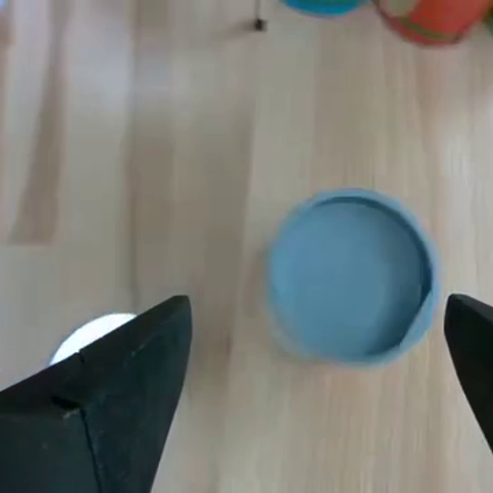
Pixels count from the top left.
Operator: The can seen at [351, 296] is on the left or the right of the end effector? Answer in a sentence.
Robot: Relative to the gripper, the can seen at [351, 296] is on the right.
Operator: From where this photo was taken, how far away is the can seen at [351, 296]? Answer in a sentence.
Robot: The photo places the can seen at [351, 296] at a depth of 162 mm.
